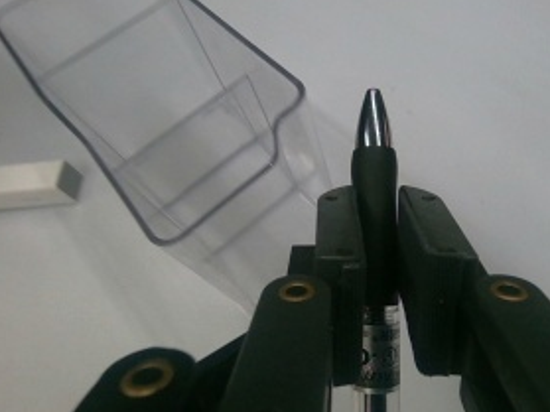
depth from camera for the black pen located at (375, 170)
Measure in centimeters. 10 centimeters.
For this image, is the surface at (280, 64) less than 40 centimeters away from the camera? Yes.
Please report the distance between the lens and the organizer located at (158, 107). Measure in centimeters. 26 centimeters.
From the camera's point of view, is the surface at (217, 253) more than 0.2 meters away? No.
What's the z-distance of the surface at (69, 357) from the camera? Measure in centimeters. 21 centimeters.
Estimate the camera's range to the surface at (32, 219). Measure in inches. 10 inches.
